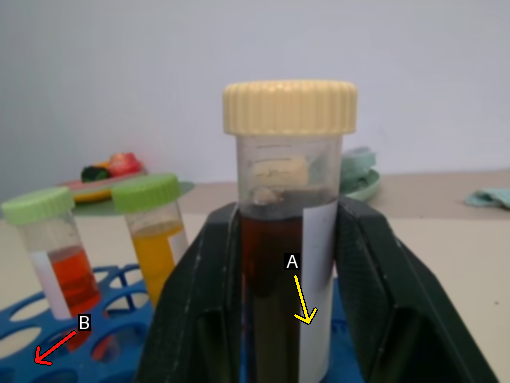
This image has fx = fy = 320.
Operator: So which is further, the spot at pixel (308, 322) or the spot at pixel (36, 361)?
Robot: the spot at pixel (36, 361)
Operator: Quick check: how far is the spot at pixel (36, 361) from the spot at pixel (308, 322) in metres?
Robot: 0.145 m
